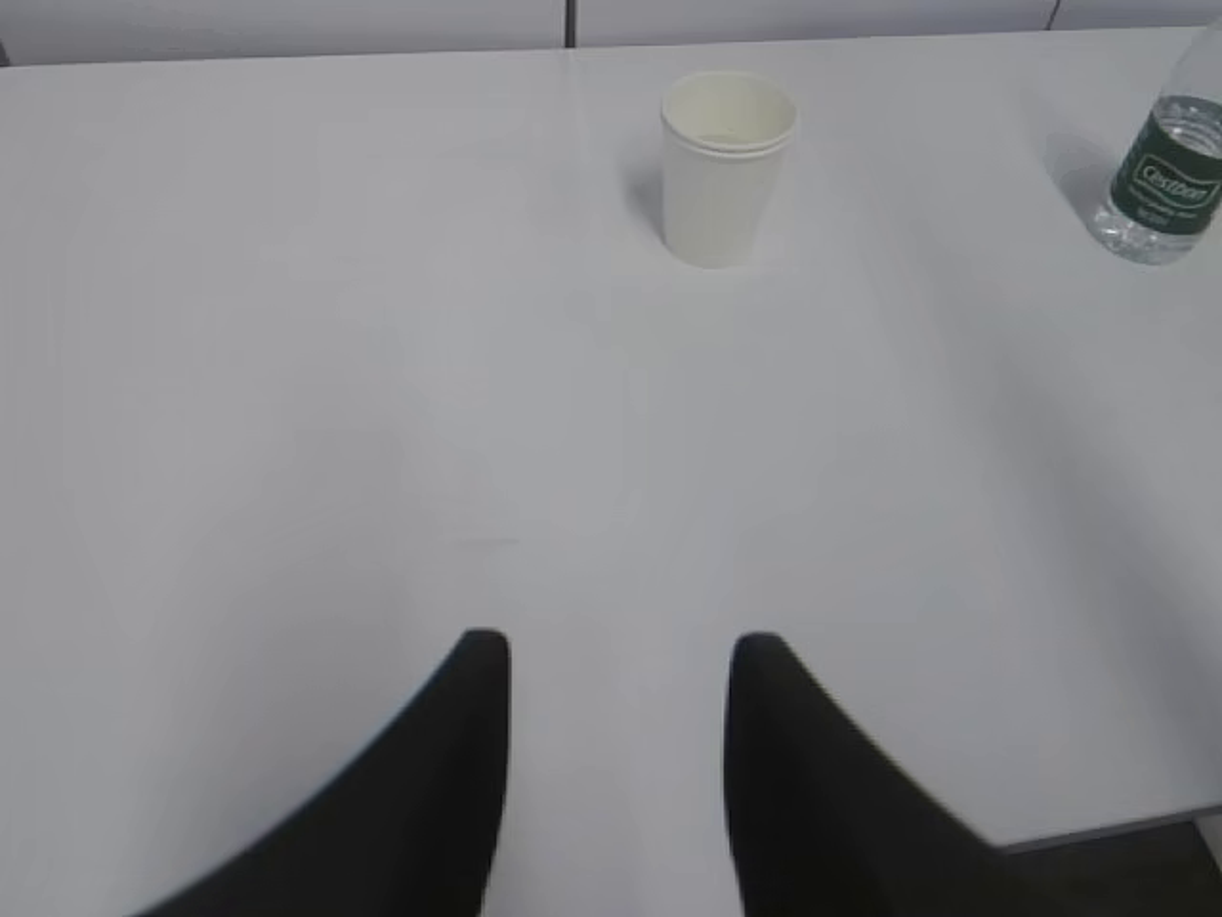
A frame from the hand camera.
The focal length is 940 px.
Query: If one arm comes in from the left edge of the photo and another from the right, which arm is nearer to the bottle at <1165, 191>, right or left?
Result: right
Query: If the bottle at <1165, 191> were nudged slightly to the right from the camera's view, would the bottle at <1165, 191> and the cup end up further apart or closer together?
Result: further apart
